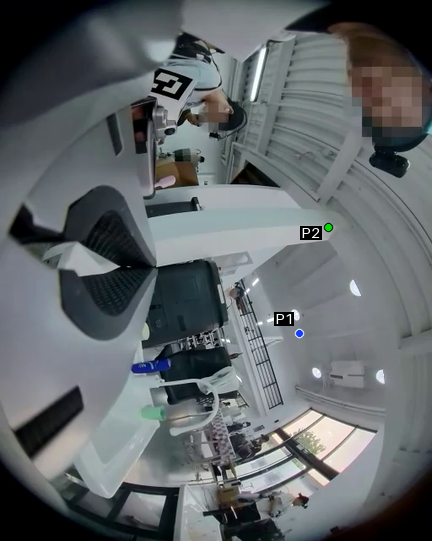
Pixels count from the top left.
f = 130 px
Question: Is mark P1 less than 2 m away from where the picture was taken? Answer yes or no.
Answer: No

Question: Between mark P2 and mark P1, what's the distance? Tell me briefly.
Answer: Going straight from mark P2 to mark P1 covers 5.98 m.

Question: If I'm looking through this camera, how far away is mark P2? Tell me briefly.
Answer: Along the camera's viewing axis, mark P2 is 0.92 m out.

